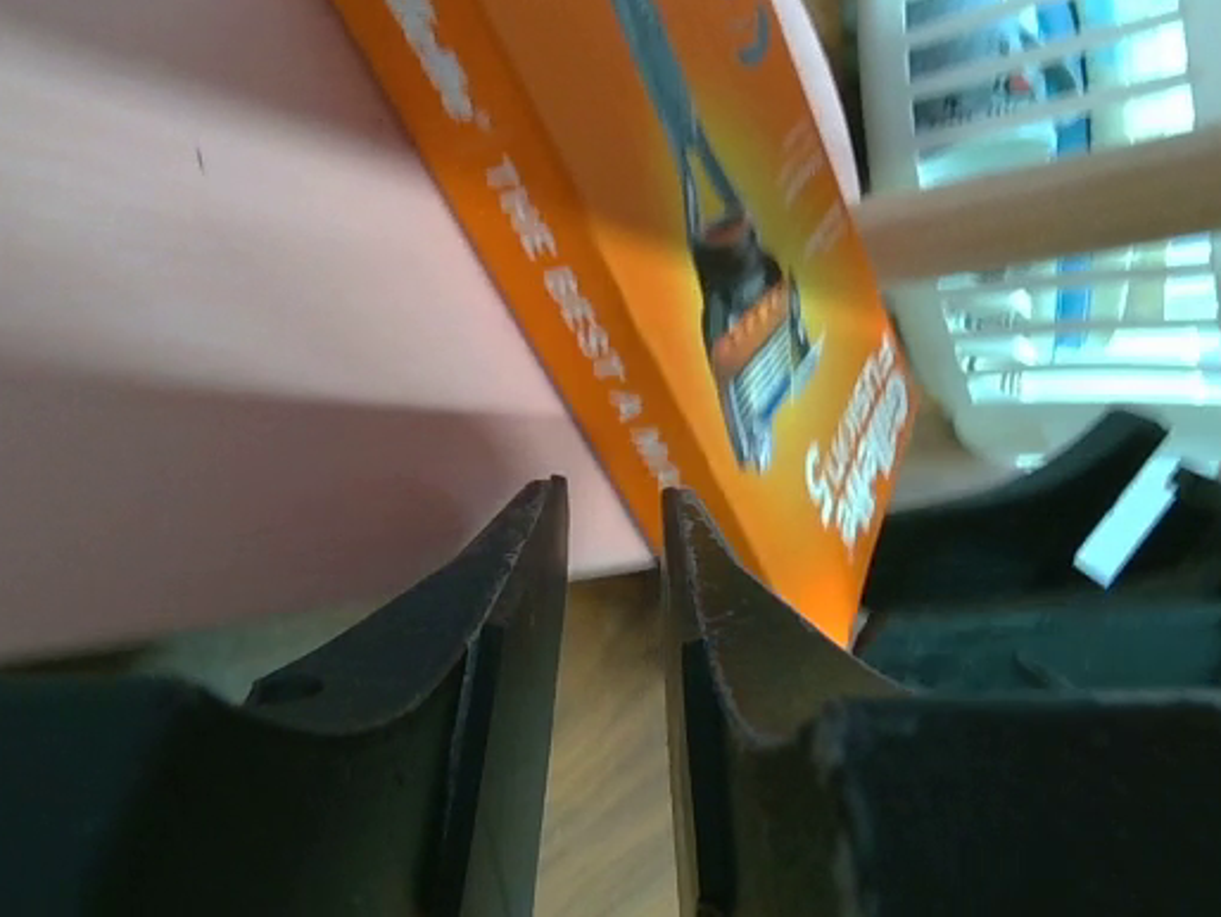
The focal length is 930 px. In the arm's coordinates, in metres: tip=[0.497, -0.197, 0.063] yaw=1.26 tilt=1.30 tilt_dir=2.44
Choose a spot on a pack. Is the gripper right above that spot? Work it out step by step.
Pack: pixel (673, 134)
Where the gripper would land: (523, 513)
Error right in the picture ≈ 0.010 m
Error up in the picture ≈ 0.069 m
Picture right, in the arm's axes = (cos(yaw), sin(yaw)) = (cos(1.26), sin(1.26)) = (0.306, 0.952)
Picture up, in the arm's axes = (-sin(yaw), cos(yaw)) = (-0.952, 0.306)
Move = error right × picture right + error up × picture up = 0.010 × (0.306, 0.952) + 0.069 × (-0.952, 0.306) = (-0.063, 0.031) m
Target = tip + move = (0.497, -0.197) + (-0.063, 0.031) = (0.434, -0.166) m
Length of the move = √((-0.063)² + 0.031²) = 0.070 m
Lined up (within 0.02 m)? 0.070 ≥ 0.02, so no
